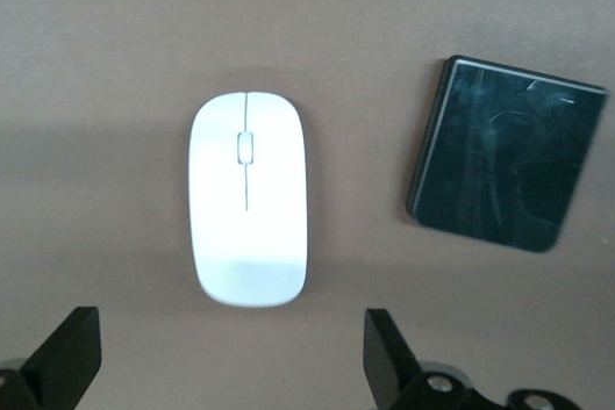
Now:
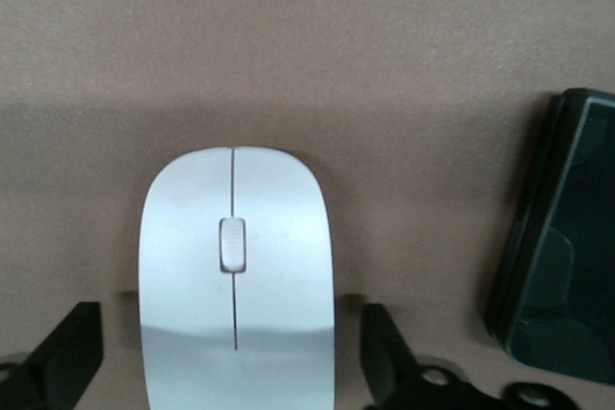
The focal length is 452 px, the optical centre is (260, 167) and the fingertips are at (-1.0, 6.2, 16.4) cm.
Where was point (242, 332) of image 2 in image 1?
[250, 200]
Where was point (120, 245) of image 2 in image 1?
[176, 161]
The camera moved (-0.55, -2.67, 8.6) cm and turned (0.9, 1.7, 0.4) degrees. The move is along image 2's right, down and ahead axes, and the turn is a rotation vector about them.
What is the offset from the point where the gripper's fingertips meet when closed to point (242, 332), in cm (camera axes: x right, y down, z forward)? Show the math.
Match in image 1: (250, 200)
Lens distortion: small
With the camera's turn undone = (250, 200) rotated by (-0.9, -1.7, -0.4) degrees = (237, 207)
Disparity in y = 207 - 332 = -125 px
Pixels from centre = 207 - 167 = 40 px
Depth = (focal length * move down - pixels from centre * move ahead) / disparity = (452 * (-2.67) - 40 * 8.6) / (-125) = (-1206.84 - 344) / (-125) = -1550.84 / (-125) = 12.4 cm
Right of the camera = (x - centre x) * depth / focal length = (242 - 260) * 12.4 / 452 = -0.5 cm
Down from the camera = (y - centre y) * depth / focal length = (332 - 167) * 12.4 / 452 = 4.5 cm
Offset = (right, down, depth) - fingertips = (-0.5, 4.5, 12.4) - (-1.0, 6.2, 16.4) = (0.5, -1.7, -4.0) cm
Would closing now pinch that exact spot? no
